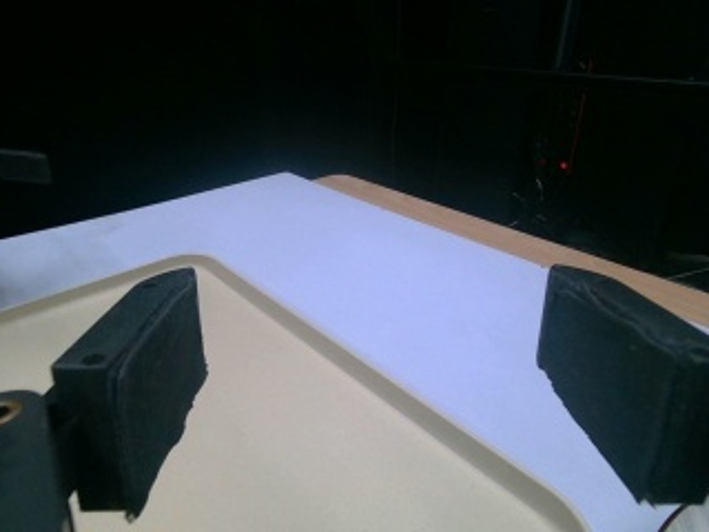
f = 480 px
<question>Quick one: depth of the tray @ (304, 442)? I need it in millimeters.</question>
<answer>roughly 258 mm</answer>
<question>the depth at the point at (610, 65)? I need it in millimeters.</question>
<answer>roughly 1616 mm</answer>
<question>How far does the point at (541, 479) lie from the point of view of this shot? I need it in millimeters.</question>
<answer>roughly 226 mm</answer>
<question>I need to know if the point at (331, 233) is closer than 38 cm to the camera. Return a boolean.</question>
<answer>false</answer>
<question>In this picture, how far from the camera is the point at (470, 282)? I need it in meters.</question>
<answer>roughly 0.417 m</answer>
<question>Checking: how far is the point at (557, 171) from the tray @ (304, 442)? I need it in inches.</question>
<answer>roughly 77.5 in</answer>
